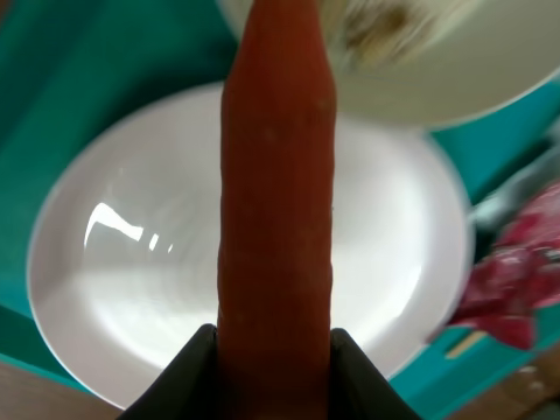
larger camera distance the point at (189, 258) or the point at (14, 82): point at (189, 258)
closer to camera (the point at (442, 76) vs the point at (275, 149)): point at (275, 149)
lens-to-point at (135, 338) distance (cm): 18.6
nearer the camera, the point at (89, 216) or the point at (480, 28): point at (480, 28)
